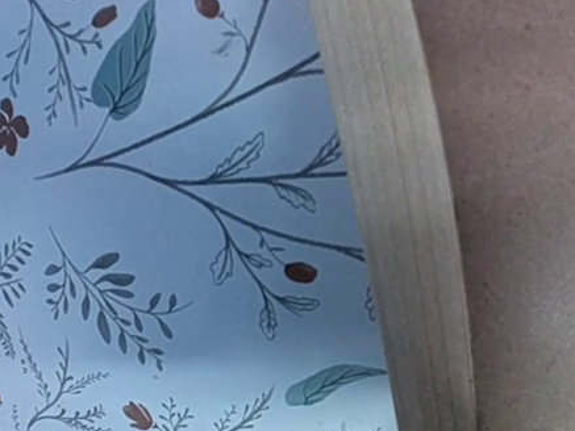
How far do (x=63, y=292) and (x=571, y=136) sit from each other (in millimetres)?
145

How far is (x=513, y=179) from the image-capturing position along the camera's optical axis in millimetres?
78

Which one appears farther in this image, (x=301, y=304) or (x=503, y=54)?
(x=301, y=304)

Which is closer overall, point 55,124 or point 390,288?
point 390,288

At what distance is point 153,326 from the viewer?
127 mm

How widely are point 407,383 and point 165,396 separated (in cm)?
8.2

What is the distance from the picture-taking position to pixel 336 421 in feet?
0.396

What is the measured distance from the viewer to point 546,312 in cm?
8.1

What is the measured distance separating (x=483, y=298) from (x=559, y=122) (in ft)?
0.127

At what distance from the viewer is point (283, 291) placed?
4.52 inches

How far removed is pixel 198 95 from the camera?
0.356ft

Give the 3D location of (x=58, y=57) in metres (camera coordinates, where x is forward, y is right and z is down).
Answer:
(0.115, -0.067, -0.047)

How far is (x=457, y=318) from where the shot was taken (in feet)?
0.265

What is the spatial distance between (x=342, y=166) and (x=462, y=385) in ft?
0.185

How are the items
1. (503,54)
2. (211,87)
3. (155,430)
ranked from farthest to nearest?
1. (155,430)
2. (211,87)
3. (503,54)

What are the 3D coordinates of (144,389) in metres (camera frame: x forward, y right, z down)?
(0.133, -0.047, 0.056)

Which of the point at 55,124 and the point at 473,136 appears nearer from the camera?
the point at 473,136

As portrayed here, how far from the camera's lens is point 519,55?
7.2 centimetres

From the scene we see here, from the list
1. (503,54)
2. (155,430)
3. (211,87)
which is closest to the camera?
(503,54)

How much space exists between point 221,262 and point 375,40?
2.72 inches

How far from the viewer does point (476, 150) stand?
0.256ft

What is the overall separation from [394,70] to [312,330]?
0.232ft

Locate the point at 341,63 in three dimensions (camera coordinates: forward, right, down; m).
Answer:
(0.075, 0.009, -0.027)
